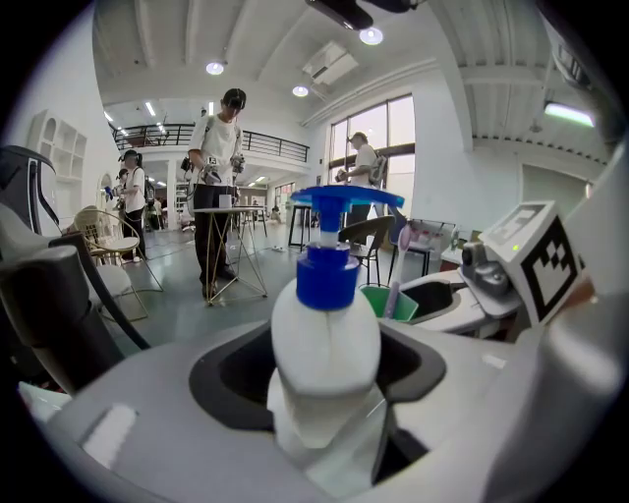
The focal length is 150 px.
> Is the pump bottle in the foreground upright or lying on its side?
The pump bottle is upright.
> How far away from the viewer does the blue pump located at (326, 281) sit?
Estimated at 0.07 m.
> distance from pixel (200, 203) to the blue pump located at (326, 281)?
Best guess: 1.33 m.
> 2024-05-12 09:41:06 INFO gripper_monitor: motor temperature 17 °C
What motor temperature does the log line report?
The log line reports a motor temperature of 17 °C.
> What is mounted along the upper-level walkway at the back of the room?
A dark metal railing runs along the upper-level walkway.
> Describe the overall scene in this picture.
A fisheye view shows a bright, high-ceilinged room with white walls, large windows and an upper level. Several people stand among small tables and chairs, some of them holding devices. In the foreground, a gripper is close to a white bottle with a blue top.
